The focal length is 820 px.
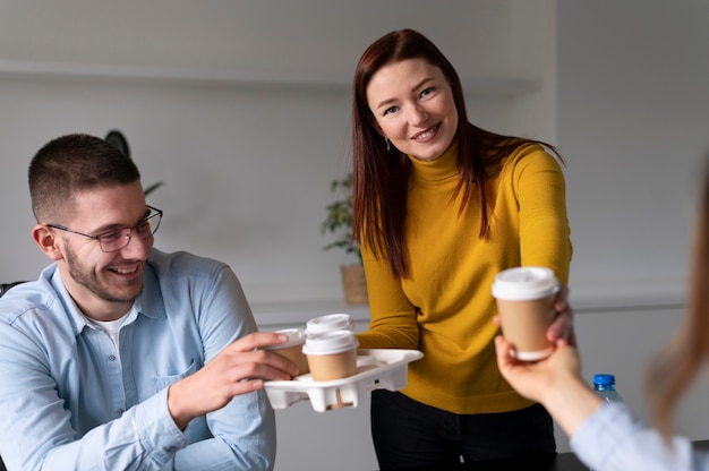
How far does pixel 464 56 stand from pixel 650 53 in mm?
780

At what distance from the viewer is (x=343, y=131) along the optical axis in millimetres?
3455

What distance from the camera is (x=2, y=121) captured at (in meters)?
3.13

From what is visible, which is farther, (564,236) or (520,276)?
(564,236)

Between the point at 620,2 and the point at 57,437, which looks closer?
the point at 57,437

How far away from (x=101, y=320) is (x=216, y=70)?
5.52 feet

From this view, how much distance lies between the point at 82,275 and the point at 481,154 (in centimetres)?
83

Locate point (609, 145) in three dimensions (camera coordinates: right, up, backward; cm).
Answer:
(107, 38, -343)

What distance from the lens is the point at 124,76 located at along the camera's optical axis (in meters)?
3.03

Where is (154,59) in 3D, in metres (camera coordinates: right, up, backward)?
(-0.80, 0.70, -3.27)

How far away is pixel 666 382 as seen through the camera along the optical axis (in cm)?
71

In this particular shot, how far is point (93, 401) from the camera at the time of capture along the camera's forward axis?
61.0 inches

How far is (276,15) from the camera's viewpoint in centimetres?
338

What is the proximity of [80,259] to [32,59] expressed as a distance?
1.95m

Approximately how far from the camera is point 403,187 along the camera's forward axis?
178 centimetres

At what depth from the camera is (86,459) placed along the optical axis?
1332mm

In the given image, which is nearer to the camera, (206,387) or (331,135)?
(206,387)

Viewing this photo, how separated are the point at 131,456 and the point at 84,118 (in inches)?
85.3

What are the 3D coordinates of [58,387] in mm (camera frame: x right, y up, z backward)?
(-553, -285, -1526)

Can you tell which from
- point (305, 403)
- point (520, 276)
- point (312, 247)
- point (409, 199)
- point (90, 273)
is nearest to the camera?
point (520, 276)

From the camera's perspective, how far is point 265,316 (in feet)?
9.43

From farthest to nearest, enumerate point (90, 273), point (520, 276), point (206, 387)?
point (90, 273) → point (206, 387) → point (520, 276)

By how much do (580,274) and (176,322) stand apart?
7.40ft
